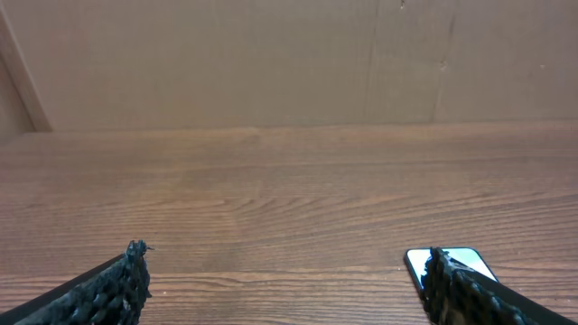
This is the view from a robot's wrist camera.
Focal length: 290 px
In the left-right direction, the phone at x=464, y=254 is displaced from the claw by 7 in right.
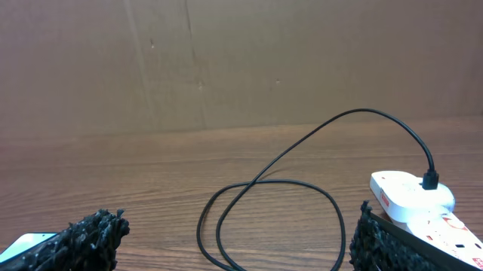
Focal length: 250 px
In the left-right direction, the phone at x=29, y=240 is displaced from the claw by 12 in left.
